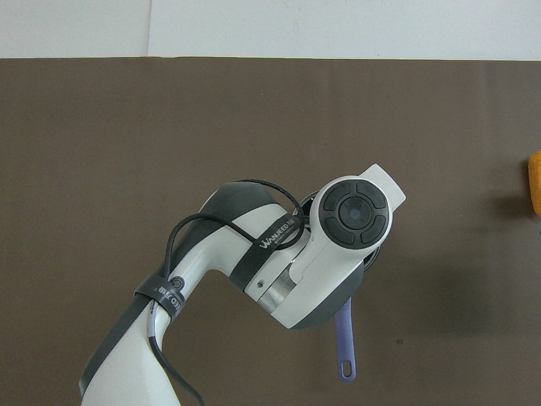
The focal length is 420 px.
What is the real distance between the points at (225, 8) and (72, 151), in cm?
45.6
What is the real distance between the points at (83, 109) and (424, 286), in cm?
80.9
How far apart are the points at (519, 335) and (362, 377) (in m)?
0.326
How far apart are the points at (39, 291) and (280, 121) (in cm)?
59.6
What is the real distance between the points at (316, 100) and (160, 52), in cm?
35.7
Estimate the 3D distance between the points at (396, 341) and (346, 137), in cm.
43.3
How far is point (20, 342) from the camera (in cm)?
82.9
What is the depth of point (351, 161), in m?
0.899
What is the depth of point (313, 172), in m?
0.892
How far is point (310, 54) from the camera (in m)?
0.932
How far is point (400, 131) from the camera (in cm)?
91.6
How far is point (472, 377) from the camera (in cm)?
84.7
